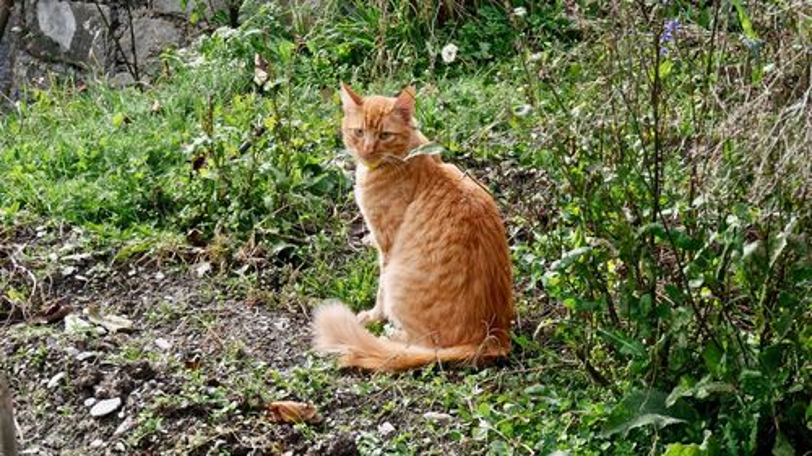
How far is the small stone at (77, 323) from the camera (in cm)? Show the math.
Edges: (64, 325), (91, 325)
True size ≈ 9.2 cm
Apparent size = 91 - 64 = 27 px
Focal length ≈ 1340 px
Depth = focal length · true size / apparent size = 1340 · 9.2 / 27 = 456.6 cm
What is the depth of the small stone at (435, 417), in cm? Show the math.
Edges: (422, 416), (452, 417)
True size ≈ 8.8 cm
Apparent size = √((452 - 422)² + (417 - 416)²) = 30 px
Depth = focal length · true size / apparent size = 1340 · 8.8 / 30 = 393.1 cm
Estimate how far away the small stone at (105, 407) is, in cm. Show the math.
Edges: (89, 413), (121, 399)
True size ≈ 10.6 cm
Apparent size = √((121 - 89)² + (413 - 399)²) = 35 px
Depth = focal length · true size / apparent size = 1340 · 10.6 / 35 = 405.8 cm
